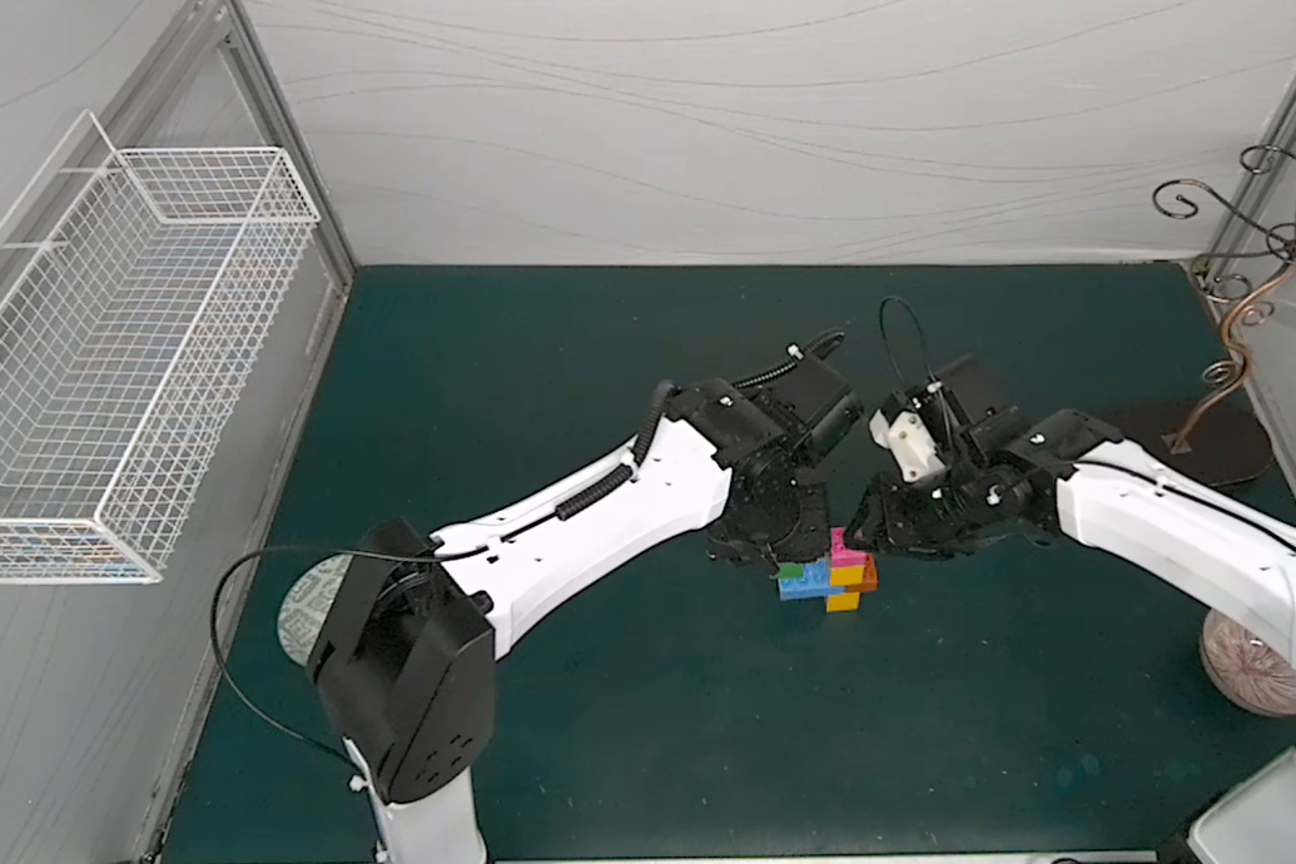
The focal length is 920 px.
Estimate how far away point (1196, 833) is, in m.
0.647
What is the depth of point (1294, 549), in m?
0.503
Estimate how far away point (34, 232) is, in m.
0.709
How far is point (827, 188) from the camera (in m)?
1.180
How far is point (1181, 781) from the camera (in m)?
0.825
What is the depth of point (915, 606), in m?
0.940
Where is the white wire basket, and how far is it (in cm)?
(46, 415), 69.1 cm
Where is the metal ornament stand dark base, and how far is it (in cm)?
(1218, 428), 101.9 cm
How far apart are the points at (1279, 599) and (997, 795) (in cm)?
42.9
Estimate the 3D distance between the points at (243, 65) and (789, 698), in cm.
88.0
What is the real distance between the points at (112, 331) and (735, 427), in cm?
53.3
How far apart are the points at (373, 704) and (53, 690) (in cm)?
44.4
